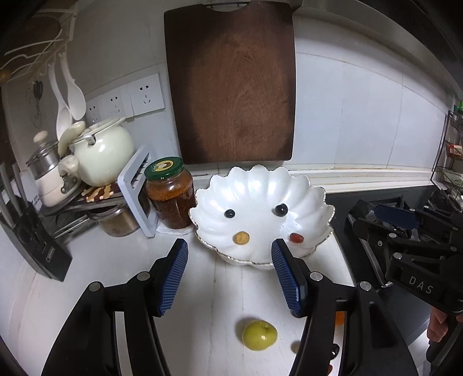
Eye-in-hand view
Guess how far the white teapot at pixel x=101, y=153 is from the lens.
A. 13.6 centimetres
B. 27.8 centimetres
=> B.
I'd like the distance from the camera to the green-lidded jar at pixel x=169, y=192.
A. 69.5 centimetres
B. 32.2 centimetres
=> B.
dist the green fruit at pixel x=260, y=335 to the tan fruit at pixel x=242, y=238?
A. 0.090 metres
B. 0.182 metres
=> B.
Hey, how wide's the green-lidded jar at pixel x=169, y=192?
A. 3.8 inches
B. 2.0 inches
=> A.
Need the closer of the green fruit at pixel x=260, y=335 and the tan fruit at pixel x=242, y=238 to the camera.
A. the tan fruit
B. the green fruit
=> B.
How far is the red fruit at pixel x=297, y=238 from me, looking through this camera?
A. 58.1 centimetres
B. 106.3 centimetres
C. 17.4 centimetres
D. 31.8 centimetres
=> D.
